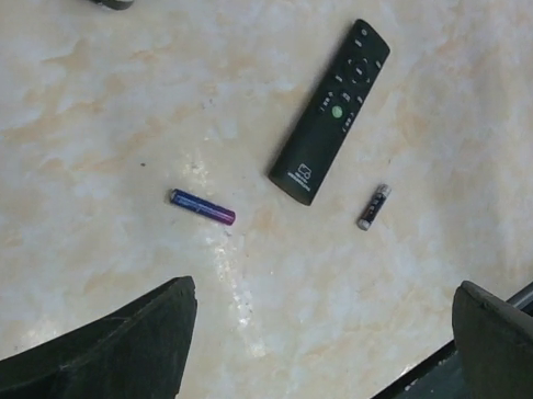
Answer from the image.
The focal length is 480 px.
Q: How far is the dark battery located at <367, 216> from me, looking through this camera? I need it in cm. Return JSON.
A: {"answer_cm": 38.8}
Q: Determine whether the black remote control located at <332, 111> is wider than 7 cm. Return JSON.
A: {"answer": false}
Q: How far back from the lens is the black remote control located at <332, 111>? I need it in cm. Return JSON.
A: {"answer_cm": 35.4}
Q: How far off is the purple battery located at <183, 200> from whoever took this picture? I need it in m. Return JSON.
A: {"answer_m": 0.300}
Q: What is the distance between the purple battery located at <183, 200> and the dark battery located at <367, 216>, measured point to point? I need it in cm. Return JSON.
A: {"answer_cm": 15.4}
